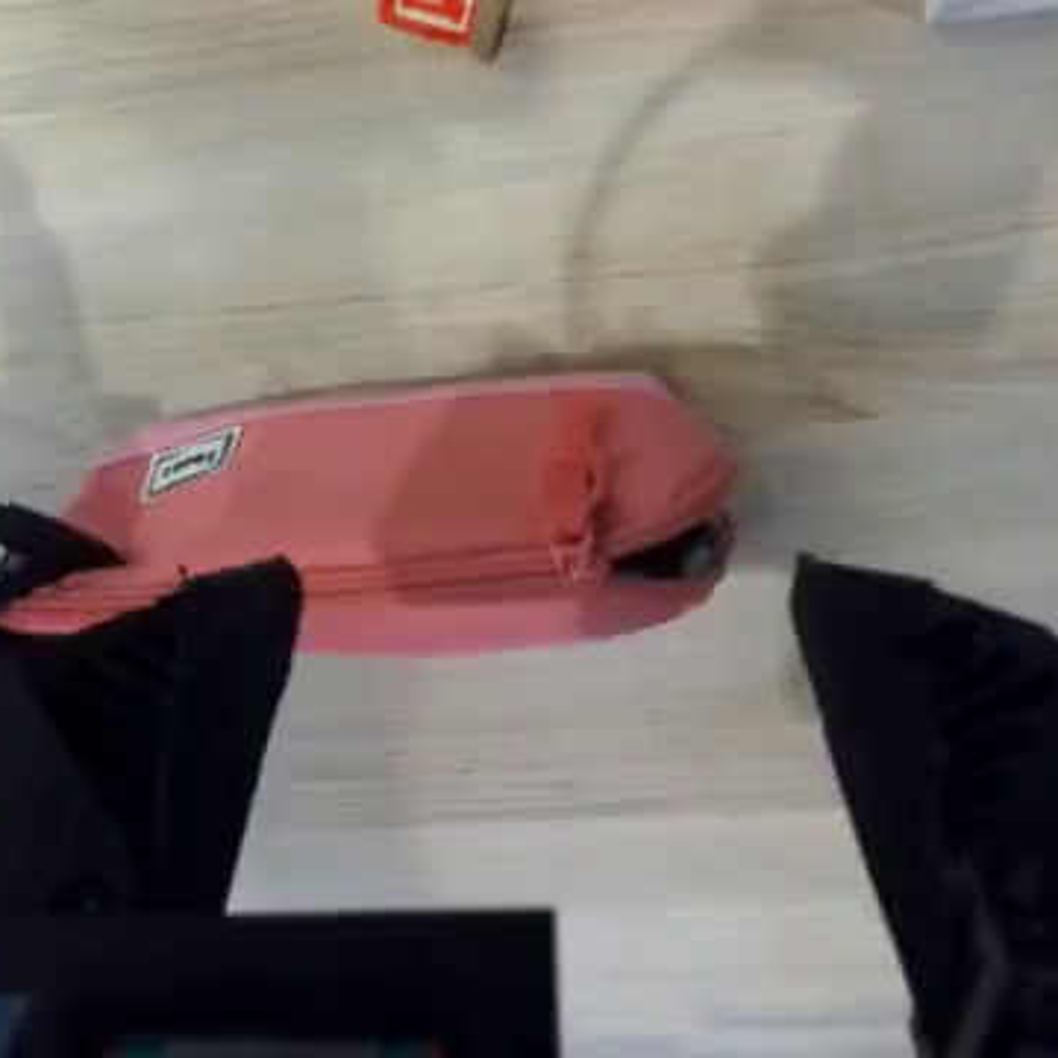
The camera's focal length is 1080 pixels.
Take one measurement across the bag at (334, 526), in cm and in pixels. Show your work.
Actual size ≈ 18.8 cm
Endpoints: (113, 543), (728, 496)
Size in pixels = √((728 − 113)² + (543 − 496)²) = 617 px
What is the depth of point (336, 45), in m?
0.354
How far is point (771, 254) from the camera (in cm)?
34.4
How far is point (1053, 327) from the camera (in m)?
0.334
